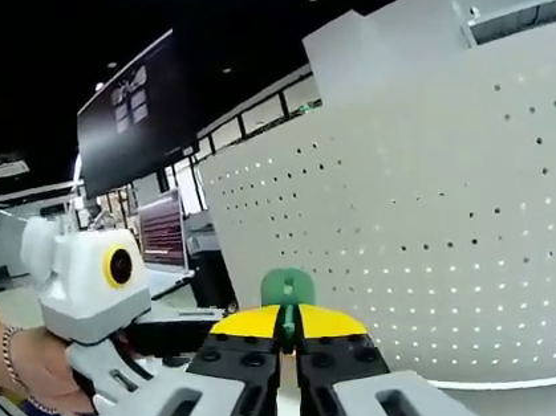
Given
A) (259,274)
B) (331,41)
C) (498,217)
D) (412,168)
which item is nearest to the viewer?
(498,217)

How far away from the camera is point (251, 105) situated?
430.8 cm

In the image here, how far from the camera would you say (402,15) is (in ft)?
6.834

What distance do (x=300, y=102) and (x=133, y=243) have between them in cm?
387.0

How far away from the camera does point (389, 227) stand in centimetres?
27.7

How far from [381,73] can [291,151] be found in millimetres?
2560

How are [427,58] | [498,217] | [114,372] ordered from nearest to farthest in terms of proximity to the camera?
[114,372]
[498,217]
[427,58]

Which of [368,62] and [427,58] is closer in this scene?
[427,58]

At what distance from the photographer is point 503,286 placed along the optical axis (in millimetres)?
200

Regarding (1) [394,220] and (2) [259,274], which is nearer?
(1) [394,220]

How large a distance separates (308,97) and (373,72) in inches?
52.03

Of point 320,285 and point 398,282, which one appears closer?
point 398,282

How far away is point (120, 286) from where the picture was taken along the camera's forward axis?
15.2cm

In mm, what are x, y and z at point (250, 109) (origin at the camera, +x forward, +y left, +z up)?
(4362, 460, 1602)

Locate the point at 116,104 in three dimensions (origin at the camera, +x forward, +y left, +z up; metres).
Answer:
(0.731, 0.512, 0.311)

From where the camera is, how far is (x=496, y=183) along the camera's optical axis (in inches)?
7.46

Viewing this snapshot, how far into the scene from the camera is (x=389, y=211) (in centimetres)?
27.2

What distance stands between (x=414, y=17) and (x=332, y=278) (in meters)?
2.827

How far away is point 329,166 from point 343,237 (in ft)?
0.279

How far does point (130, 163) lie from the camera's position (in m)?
0.735

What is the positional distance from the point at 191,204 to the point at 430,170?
5.274 meters

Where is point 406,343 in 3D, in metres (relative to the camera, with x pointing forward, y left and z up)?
(0.291, -0.154, -0.172)

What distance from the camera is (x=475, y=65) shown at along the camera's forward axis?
0.172 metres
